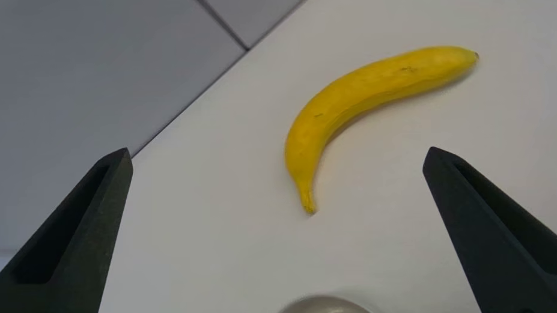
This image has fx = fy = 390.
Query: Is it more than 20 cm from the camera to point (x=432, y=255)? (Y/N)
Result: Y
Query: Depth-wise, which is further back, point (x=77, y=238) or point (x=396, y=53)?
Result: point (x=396, y=53)
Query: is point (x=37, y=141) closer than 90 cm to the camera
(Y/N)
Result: Y
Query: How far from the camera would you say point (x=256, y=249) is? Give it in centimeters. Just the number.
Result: 39.5
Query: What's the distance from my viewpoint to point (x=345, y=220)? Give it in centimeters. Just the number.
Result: 36.6
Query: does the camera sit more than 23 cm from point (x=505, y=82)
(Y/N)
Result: Y
